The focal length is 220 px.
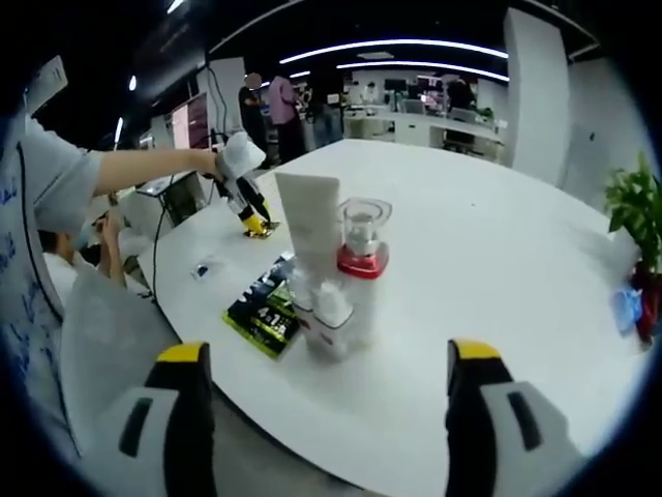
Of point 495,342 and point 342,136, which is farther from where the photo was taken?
point 342,136

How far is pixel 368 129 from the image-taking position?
9.161 feet

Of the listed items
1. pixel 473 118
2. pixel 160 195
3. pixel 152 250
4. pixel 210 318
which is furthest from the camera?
pixel 473 118

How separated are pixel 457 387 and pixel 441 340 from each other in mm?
179

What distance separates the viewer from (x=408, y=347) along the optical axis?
0.223 metres

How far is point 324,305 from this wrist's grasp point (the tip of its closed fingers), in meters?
0.043

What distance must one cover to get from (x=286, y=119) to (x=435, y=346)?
9.322 ft

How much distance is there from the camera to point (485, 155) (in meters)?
2.232

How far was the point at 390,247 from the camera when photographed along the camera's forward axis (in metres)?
0.364

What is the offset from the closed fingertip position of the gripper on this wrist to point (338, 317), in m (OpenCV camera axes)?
(-0.004, 0.001, 0.043)

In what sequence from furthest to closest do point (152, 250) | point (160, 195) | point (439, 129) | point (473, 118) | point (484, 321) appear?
point (473, 118)
point (439, 129)
point (160, 195)
point (152, 250)
point (484, 321)

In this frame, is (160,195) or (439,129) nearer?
(160,195)

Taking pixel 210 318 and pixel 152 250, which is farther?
pixel 152 250

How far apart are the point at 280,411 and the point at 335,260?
171mm

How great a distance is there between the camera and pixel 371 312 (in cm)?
19.1

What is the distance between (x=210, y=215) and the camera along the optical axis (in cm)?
54.5

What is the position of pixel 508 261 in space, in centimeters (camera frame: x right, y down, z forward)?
(32.7, 2.5, 29.9)

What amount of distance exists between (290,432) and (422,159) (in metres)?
0.885

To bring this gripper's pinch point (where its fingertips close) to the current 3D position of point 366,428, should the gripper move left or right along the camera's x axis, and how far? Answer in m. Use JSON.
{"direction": "right", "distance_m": 0.025}

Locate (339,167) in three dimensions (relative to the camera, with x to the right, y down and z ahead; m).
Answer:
(0.035, -0.277, 0.716)

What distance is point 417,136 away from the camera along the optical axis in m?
1.926

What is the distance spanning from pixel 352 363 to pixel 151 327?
1.107 feet

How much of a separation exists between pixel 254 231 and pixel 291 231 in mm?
259

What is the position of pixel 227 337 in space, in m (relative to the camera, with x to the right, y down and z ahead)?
(-0.139, 0.121, 0.254)

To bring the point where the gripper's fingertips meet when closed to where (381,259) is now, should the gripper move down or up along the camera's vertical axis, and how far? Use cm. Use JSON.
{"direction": "up", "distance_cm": 4.6}

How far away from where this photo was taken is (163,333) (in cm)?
26.2

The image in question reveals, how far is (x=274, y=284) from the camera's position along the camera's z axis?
0.323 m
